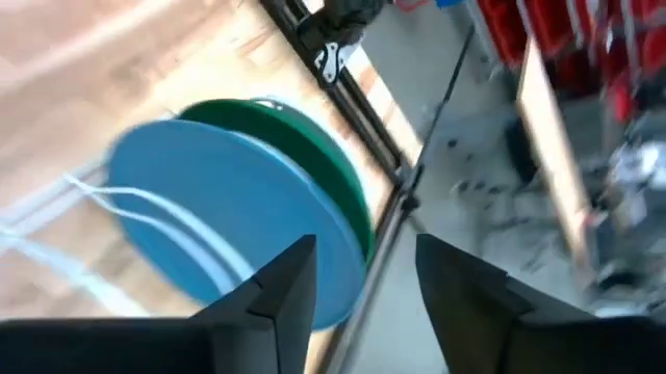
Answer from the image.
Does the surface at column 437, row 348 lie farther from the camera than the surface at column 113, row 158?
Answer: yes
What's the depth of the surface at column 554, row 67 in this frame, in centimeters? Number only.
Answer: 341
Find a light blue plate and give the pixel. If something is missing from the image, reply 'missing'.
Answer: column 230, row 217
